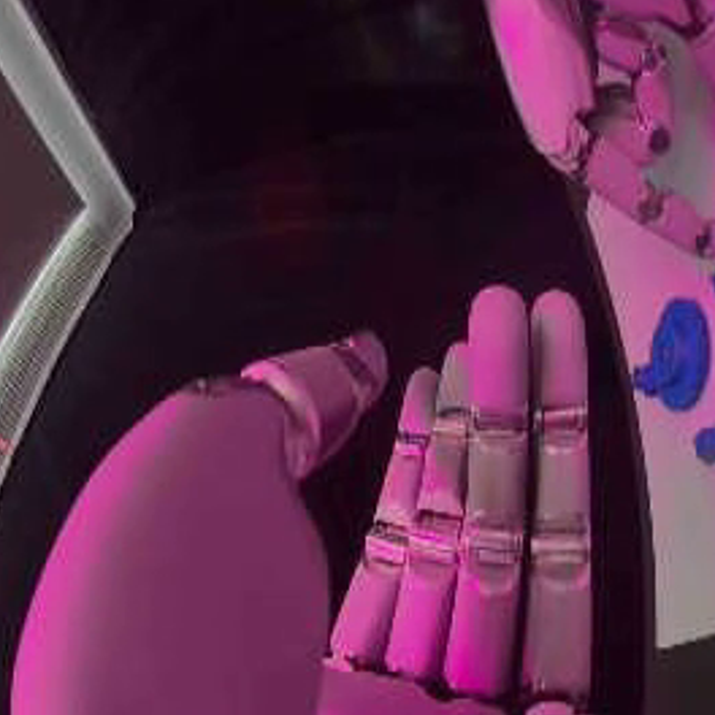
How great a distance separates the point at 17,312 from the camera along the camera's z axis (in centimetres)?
112.3

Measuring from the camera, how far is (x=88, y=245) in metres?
1.55

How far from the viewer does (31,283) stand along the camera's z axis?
122.0 cm

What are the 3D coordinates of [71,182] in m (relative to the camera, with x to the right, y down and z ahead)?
(-1.483, -0.849, 1.561)

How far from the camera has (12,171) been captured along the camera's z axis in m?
1.19

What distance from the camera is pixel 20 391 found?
101.1 cm

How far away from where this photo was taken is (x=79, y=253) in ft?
4.87

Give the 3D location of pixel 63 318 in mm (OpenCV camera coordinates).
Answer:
(-1265, -204, 1290)

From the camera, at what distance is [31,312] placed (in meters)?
1.16

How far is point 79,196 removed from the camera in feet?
5.28

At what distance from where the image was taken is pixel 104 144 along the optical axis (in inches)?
70.33
